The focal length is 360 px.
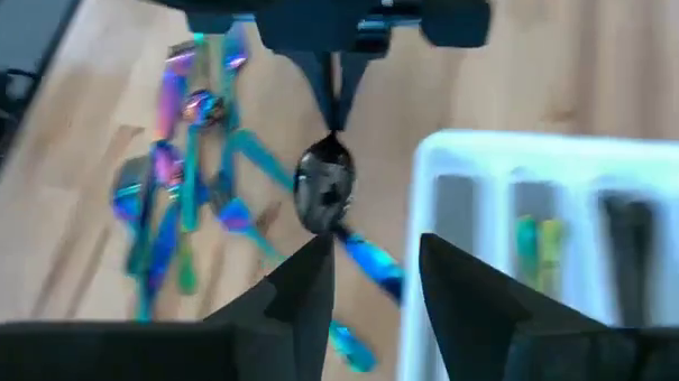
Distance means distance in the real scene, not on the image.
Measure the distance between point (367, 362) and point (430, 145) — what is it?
0.164m

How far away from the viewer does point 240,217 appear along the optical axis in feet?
1.009

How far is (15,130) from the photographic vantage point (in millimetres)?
372

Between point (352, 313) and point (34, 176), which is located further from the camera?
point (34, 176)

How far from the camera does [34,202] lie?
0.347 m

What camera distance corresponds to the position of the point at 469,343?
74mm

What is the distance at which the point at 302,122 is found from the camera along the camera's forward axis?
330 millimetres

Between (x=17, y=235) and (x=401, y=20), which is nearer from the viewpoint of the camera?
(x=401, y=20)

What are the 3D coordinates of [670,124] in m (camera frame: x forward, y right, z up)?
(0.283, 0.264, 0.052)

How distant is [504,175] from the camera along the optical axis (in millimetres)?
281

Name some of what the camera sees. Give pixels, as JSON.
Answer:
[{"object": "spoon", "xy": [323, 188]}]

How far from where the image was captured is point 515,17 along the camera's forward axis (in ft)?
1.081

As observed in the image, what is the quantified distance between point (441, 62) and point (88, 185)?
34.8cm

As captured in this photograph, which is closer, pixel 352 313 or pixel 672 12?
pixel 352 313

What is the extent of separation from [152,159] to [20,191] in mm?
141

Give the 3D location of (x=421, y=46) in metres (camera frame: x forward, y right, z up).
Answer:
(0.335, 0.076, 0.134)

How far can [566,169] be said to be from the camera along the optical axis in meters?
0.267

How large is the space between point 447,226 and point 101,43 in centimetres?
40.4
